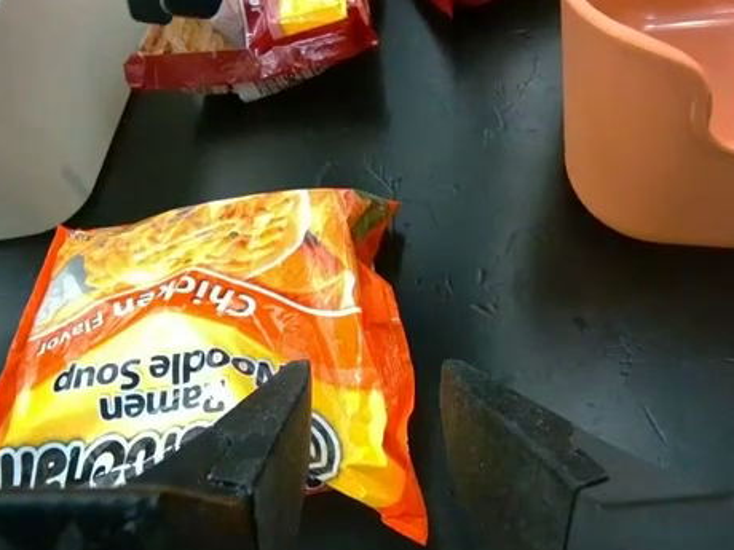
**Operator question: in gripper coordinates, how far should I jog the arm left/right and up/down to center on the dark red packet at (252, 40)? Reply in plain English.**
The sideways and vertical offset from the gripper's axis to the dark red packet at (252, 40) is 0.045 m to the left and 0.082 m up.

